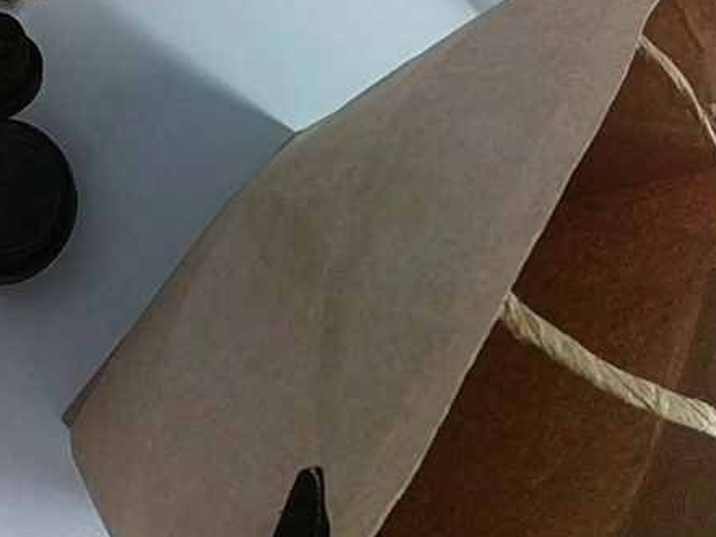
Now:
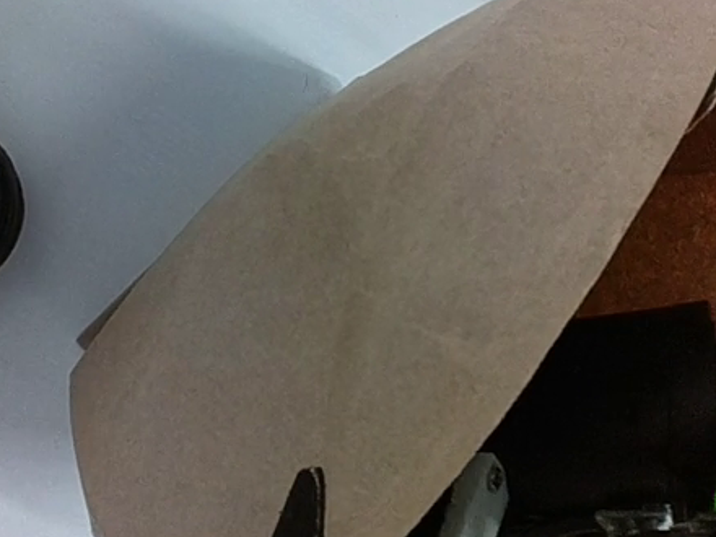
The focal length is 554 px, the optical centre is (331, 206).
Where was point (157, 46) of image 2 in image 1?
[211, 88]
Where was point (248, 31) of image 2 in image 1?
[293, 86]
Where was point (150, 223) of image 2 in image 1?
[189, 249]
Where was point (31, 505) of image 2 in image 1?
[38, 504]
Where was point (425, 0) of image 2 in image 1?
hidden
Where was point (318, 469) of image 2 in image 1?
on the gripper
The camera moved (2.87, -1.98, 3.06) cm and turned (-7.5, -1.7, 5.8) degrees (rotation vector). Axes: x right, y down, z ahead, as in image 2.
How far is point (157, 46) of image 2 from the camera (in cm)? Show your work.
In image 1: (211, 88)
Lens distortion: too large to triangulate
Depth ~ 33.4 cm
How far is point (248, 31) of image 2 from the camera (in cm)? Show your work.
In image 1: (293, 86)
Lens distortion: too large to triangulate
Depth ~ 36.7 cm
